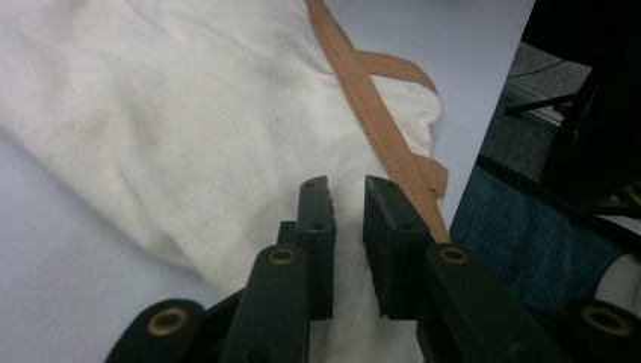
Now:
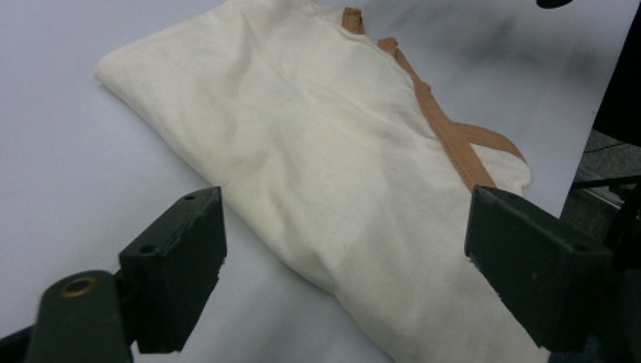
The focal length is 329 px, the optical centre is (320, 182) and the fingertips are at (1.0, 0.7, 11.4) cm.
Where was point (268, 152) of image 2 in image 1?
[109, 110]
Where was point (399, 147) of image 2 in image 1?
[287, 88]
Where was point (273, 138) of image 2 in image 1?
[118, 91]
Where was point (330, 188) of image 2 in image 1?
[197, 151]
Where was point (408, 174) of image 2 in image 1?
[296, 123]
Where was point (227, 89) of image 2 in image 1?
[53, 30]
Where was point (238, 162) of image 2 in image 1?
[66, 128]
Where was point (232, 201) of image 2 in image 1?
[62, 181]
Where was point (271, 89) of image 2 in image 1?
[124, 27]
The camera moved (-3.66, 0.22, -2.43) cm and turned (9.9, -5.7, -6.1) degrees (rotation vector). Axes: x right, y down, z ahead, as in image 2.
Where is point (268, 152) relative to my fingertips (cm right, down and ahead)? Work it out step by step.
Match in image 1: (109, 110)
Lens distortion: small
Corrected for the turn = (109, 110) rotated by (-9.9, 5.7, 6.1) degrees = (162, 152)
Disparity in x = 162 - 268 = -106 px
Pixels from centre = 162 - 320 = -158 px
Depth = (focal length * move right - pixels from centre * move ahead) / disparity = (329 * (-3.66) - (-158) * (-2.43)) / (-106) = (-1204.14 - 383.94) / (-106) = -1588.08 / (-106) = 15.0 cm
Right of the camera = (x - centre x) * depth / focal length = (268 - 320) * 15.0 / 329 = -2.4 cm
Down from the camera = (y - centre y) * depth / focal length = (152 - 182) * 15.0 / 329 = -1.4 cm
From the fingertips = (right, down, depth) - fingertips = (-2.4, -1.4, 15.0) - (1.0, 0.7, 11.4) = (-3.4, -2.1, 3.6) cm
Between the fingers? no
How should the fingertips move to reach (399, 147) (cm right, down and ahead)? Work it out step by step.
Match in image 1: (287, 88)
Lens distortion: small
Corrected for the turn = (287, 88) rotated by (-9.9, 5.7, 6.1) degrees = (327, 146)
Disparity in x = 327 - 399 = -72 px
Pixels from centre = 327 - 320 = 7 px
Depth = (focal length * move right - pixels from centre * move ahead) / disparity = (329 * (-3.66) - 7 * (-2.43)) / (-72) = (-1204.14 - (-17.01)) / (-72) = -1187.13 / (-72) = 16.5 cm
Right of the camera = (x - centre x) * depth / focal length = (399 - 320) * 16.5 / 329 = 4.0 cm
Down from the camera = (y - centre y) * depth / focal length = (147 - 182) * 16.5 / 329 = -1.8 cm
From the fingertips = (right, down, depth) - fingertips = (4.0, -1.8, 16.5) - (1.0, 0.7, 11.4) = (3.0, -2.5, 5.1) cm
Between the fingers? no
